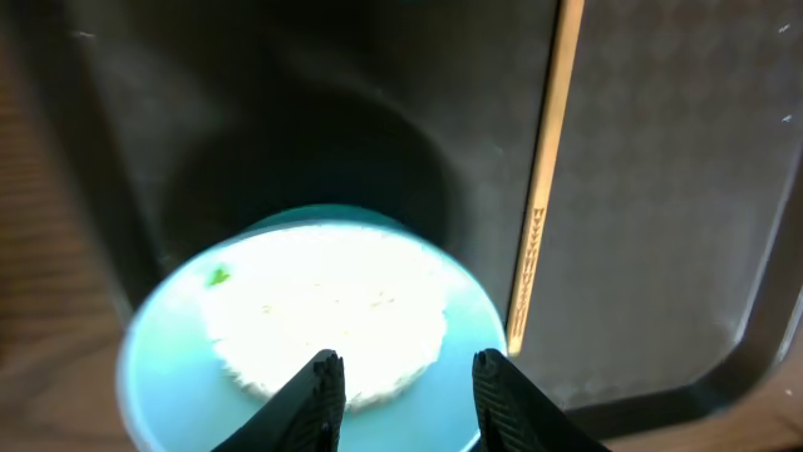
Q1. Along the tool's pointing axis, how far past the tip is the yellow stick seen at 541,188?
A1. 0.085 m

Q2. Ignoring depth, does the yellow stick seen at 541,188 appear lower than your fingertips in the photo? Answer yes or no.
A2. no

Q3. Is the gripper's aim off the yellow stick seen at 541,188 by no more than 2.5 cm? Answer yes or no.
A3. no

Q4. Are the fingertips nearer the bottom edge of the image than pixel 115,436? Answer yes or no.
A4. no

